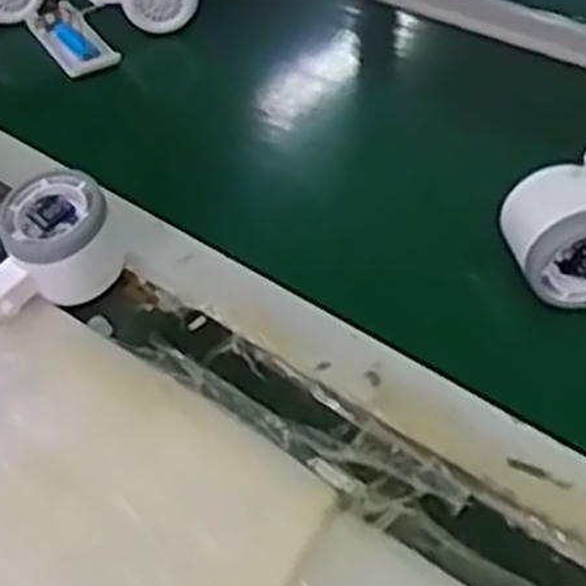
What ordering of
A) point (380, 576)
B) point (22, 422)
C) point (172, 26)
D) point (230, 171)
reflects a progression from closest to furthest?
point (380, 576)
point (22, 422)
point (172, 26)
point (230, 171)

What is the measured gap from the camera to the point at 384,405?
0.50 metres

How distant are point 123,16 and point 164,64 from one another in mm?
53

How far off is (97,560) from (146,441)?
6.1 cm

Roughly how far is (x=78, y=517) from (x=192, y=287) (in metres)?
0.16

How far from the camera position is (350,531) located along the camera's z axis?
1.456 ft

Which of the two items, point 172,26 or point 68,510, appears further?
point 172,26

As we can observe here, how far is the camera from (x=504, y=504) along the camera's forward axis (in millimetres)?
462

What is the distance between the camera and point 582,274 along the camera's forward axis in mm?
536

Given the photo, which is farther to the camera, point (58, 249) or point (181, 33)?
point (181, 33)

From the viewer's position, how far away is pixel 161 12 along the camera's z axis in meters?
0.74

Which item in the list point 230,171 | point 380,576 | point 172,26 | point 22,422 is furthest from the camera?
point 230,171

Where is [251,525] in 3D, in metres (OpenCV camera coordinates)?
(-0.019, 0.098, 0.446)

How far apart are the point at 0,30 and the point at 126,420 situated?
412 millimetres

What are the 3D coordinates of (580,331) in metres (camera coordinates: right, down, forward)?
(0.157, 0.019, 0.584)

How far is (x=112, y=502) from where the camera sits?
1.490ft

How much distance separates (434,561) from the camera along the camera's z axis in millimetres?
438

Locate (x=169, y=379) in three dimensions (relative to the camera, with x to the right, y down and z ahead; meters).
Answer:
(-0.061, 0.042, 0.503)

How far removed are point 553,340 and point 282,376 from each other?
168 millimetres

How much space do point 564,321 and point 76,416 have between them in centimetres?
27.4

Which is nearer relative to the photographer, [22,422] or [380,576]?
[380,576]

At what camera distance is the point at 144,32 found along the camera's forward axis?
757 millimetres

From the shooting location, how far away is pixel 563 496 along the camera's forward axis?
1.530 feet
